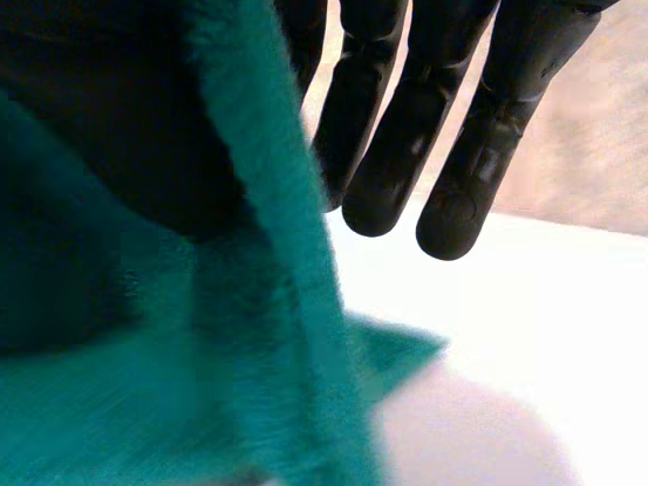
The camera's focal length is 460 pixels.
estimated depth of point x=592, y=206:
0.503 m.
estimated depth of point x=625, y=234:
0.489 m.
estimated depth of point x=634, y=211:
0.482 m.
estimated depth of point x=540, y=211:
0.531 m.
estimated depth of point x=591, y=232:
0.504 m.
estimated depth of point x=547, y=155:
0.519 m.
